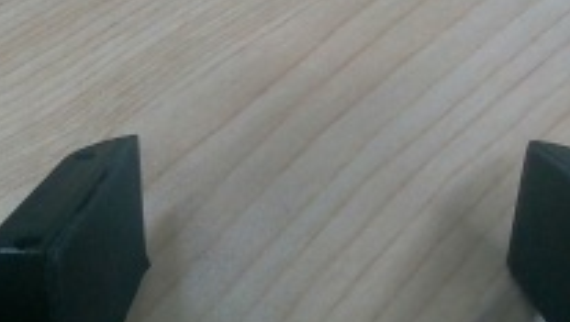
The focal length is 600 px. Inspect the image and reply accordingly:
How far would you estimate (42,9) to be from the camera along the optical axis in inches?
5.73

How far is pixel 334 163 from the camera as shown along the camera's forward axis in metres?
0.126

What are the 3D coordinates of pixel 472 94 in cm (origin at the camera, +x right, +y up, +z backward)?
(4.2, 1.5, -13.4)

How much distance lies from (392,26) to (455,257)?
0.189ft

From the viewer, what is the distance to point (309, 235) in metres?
0.119

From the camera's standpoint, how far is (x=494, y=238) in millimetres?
119

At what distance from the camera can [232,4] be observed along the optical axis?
14.5cm

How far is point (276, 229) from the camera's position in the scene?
119mm

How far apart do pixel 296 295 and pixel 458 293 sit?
0.101 ft

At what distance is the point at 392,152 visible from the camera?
0.127m

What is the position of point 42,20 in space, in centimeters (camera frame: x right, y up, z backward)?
(-5.9, 3.4, -14.4)

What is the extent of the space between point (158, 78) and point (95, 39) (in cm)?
2.0

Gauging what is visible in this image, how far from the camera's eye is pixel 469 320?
111 mm

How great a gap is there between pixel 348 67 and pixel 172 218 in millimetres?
53

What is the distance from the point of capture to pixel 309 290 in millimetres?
113

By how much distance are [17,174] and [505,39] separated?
114 mm

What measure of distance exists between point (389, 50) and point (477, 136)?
0.093 ft

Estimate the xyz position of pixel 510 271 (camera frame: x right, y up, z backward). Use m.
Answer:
(0.043, -0.021, -0.115)
